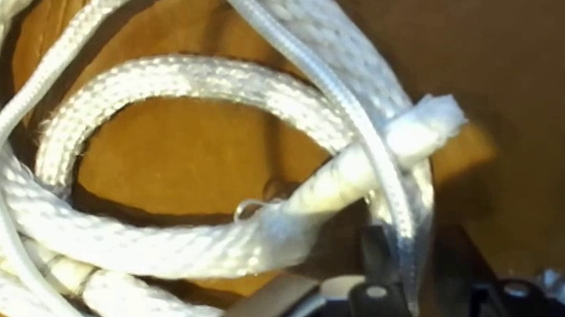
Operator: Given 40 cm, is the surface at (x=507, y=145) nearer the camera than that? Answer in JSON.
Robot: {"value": true}
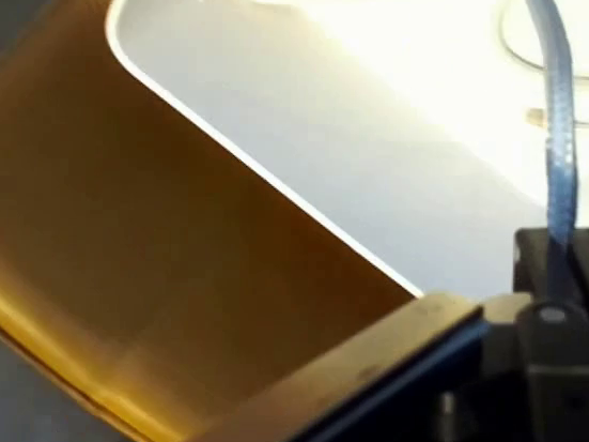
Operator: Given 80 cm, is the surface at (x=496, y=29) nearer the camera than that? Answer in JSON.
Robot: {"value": true}
